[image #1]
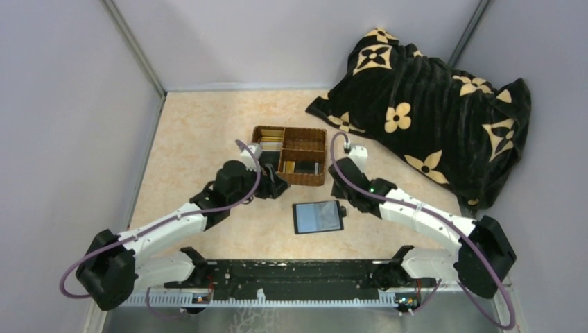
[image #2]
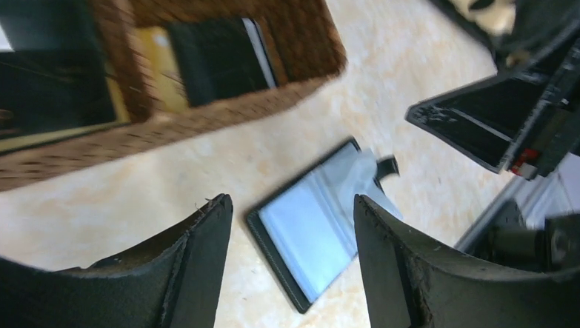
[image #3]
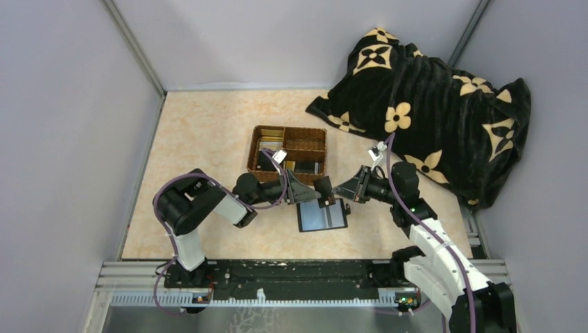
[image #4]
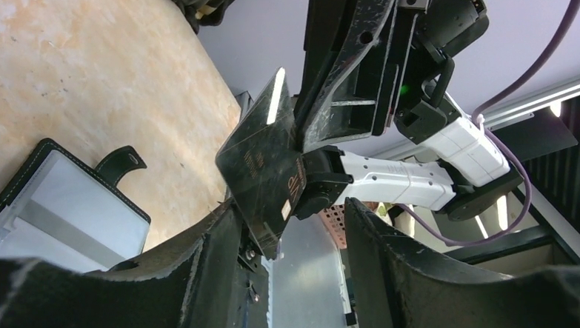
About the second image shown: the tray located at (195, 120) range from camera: 19.8 centimeters
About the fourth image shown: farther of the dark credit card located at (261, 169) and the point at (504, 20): The point at (504, 20)
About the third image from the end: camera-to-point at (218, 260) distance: 12.2 centimeters
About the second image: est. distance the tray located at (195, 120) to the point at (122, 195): 8.3 centimeters
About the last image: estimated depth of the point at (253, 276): 41.5 centimeters
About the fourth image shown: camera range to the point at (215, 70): 57.8 centimeters
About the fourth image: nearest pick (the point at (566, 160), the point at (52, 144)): The point at (52, 144)
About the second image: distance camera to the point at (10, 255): 19.0 centimeters
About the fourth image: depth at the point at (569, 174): 367.9 centimeters
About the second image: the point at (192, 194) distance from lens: 25.2 centimeters
